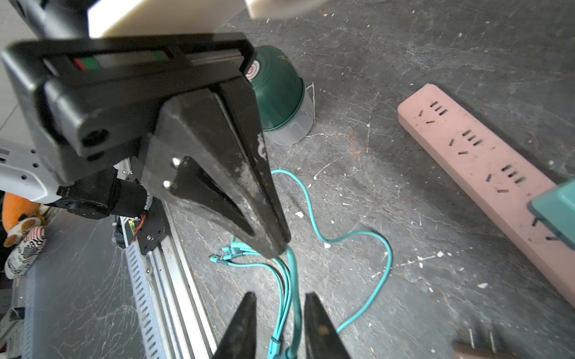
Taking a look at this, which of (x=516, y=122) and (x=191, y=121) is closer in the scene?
(x=191, y=121)

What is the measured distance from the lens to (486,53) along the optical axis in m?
0.26

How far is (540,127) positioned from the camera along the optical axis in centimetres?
21.9

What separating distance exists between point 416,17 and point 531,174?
23.7cm

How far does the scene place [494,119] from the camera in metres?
0.24

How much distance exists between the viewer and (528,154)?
0.711 ft

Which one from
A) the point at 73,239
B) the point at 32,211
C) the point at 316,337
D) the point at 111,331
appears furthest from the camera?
the point at 32,211

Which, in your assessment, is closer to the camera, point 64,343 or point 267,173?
point 267,173

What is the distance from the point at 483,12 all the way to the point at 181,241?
0.52 metres

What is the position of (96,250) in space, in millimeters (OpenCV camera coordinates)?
(-428, 147, 486)

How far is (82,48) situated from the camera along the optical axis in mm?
74

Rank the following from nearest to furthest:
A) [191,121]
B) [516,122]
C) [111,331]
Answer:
1. [191,121]
2. [516,122]
3. [111,331]

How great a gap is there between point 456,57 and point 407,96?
6.6 centimetres

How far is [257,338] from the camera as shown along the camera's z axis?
280mm

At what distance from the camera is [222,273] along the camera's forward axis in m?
0.33

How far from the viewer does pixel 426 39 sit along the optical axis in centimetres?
29.1

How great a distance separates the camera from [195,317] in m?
0.33

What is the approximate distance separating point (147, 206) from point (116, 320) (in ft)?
0.64

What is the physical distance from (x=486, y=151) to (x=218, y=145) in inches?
9.52

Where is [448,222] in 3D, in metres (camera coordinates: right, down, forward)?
(0.163, 0.040, 0.228)

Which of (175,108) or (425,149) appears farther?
(425,149)

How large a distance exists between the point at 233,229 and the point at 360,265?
192mm

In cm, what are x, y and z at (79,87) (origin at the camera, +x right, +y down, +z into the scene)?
(-6.5, -2.7, 6.7)
